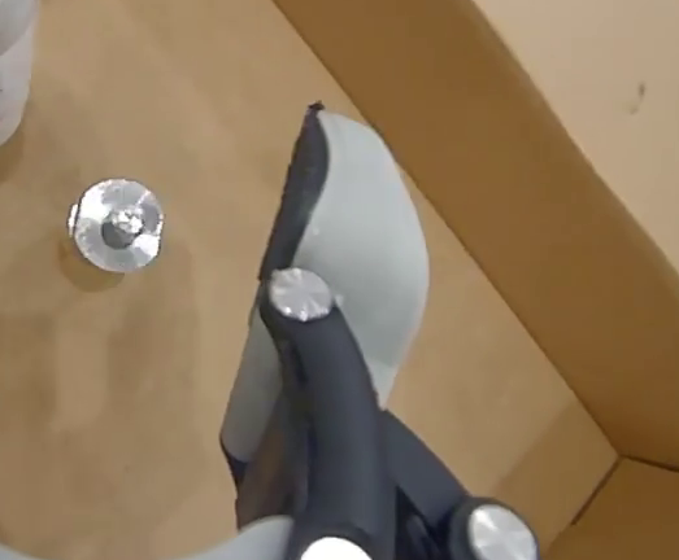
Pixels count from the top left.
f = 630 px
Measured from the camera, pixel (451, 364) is 10 inches away.
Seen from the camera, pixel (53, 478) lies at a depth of 7 inches.
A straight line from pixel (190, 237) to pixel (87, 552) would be 4 inches long.
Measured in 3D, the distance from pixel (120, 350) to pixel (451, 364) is 5 inches.
